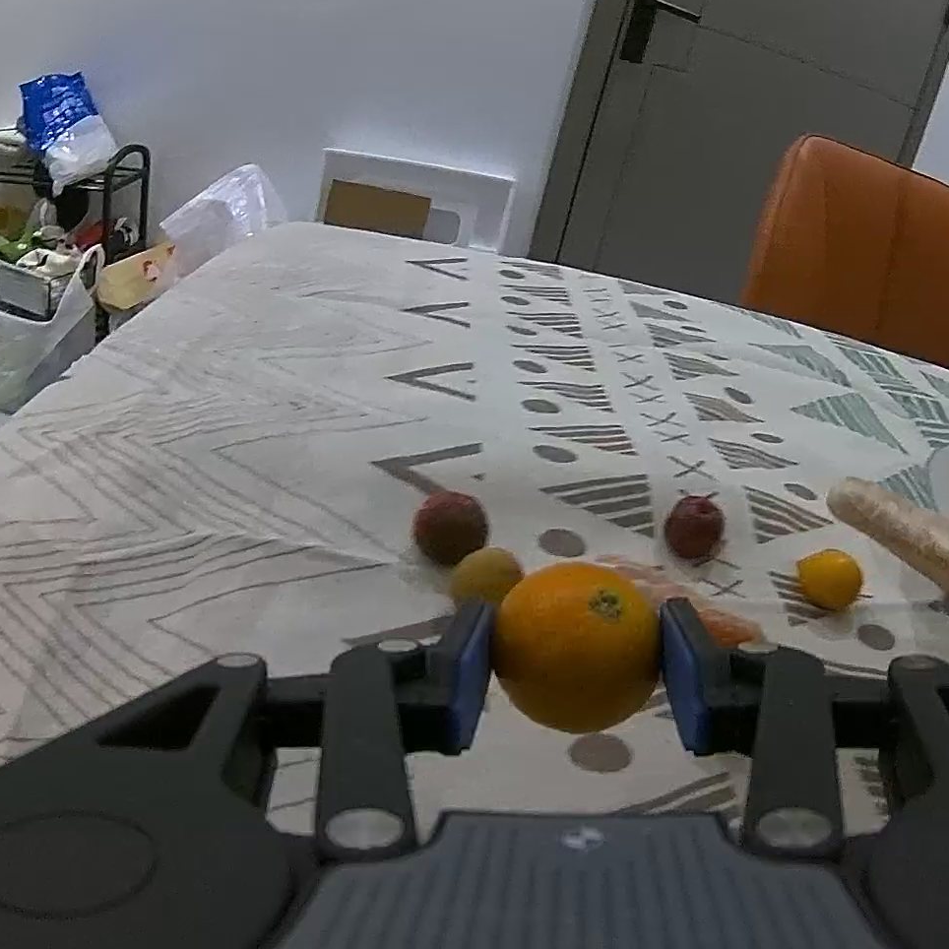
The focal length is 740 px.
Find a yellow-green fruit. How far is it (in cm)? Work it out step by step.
Position in the image: (484, 574)
Edge pixels: (462, 602), (507, 552)
Size in the image = sqrt((507 - 462)^2 + (602 - 552)^2) = 67 px
Physical size: about 2.2 cm
Distance from the camera = focal length * physical size / size in the image = 740 * 2.2 / 67 = 24.3 cm
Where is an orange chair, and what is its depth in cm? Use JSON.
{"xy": [893, 257], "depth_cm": 87.7}
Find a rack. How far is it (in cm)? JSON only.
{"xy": [140, 174], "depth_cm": 149.3}
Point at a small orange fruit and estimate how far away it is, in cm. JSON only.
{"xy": [829, 579], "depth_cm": 28.1}
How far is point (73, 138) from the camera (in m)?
1.332
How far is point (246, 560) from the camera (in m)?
0.224
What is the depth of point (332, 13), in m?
1.430
